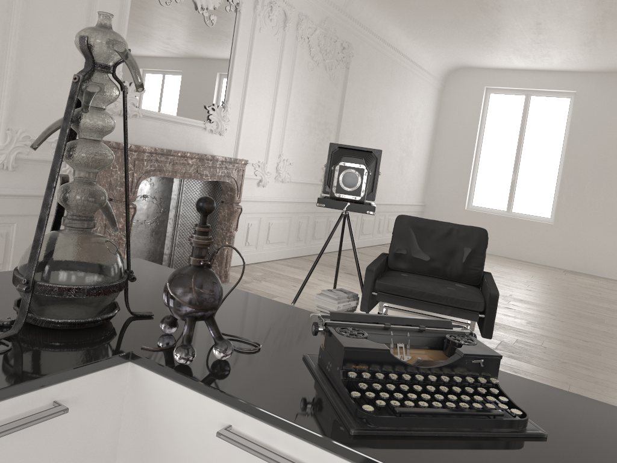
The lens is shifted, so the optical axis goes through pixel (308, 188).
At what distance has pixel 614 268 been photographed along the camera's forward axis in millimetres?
9926

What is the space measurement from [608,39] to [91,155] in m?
8.87

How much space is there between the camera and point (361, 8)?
7697 millimetres

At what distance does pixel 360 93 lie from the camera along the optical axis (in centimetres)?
827

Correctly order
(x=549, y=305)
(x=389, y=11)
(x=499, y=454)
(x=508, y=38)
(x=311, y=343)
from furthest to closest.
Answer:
(x=508, y=38), (x=389, y=11), (x=549, y=305), (x=311, y=343), (x=499, y=454)

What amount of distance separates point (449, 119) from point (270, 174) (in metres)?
6.39

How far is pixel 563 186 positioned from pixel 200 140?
791cm

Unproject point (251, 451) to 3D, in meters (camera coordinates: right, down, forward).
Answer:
(-0.09, 0.41, 0.83)

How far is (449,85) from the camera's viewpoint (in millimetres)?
11613

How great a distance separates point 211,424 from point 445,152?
11.2m

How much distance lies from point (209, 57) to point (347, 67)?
2936mm

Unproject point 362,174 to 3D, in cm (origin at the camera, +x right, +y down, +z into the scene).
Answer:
(47, -12, 461)

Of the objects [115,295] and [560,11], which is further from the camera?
[560,11]

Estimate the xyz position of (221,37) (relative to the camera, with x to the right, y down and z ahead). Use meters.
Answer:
(-0.88, -1.53, 5.40)

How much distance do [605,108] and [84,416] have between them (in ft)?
36.5

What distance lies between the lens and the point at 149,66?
4.67 meters

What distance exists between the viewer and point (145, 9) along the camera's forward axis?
4.54 meters

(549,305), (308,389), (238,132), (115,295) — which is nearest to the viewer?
(308,389)

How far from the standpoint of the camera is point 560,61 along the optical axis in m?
9.78

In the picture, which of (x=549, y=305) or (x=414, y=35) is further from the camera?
(x=414, y=35)

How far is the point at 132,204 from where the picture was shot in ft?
13.5

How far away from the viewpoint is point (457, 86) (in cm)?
1153

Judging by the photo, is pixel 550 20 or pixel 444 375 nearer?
pixel 444 375
